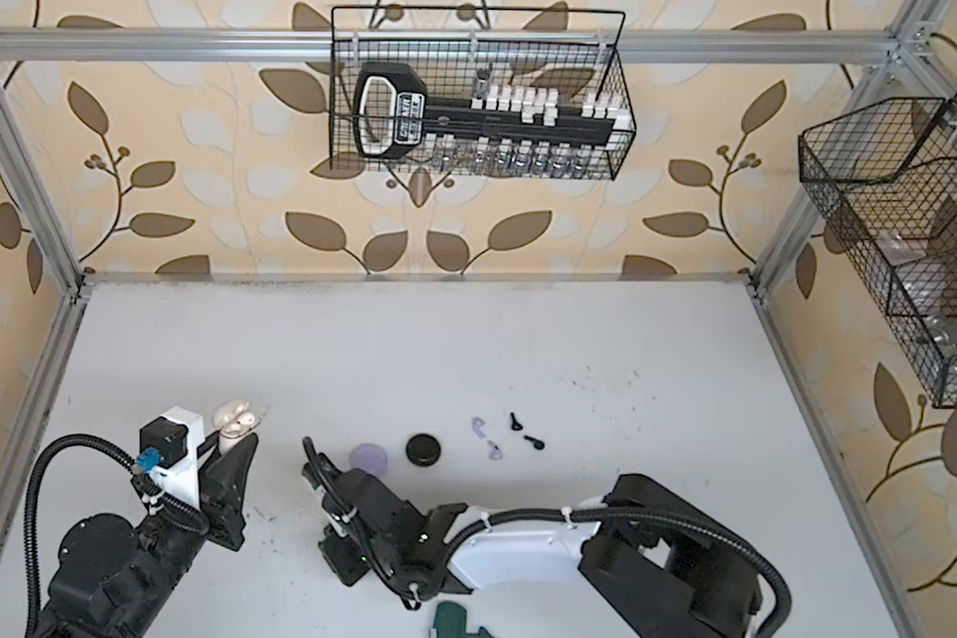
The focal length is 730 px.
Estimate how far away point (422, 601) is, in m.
0.700
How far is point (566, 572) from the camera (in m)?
0.542
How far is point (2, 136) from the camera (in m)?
1.028
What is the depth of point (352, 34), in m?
0.918
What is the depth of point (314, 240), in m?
1.204
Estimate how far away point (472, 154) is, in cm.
88.6
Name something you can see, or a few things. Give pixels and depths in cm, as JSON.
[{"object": "black socket set holder", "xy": [396, 114], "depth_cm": 85.1}, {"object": "green black pipe wrench", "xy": [449, 636], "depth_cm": 84.1}]
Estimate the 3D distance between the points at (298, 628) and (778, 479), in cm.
66.8
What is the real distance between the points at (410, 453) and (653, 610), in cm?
52.3
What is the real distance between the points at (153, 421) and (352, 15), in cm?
59.7
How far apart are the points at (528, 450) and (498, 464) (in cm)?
5.1
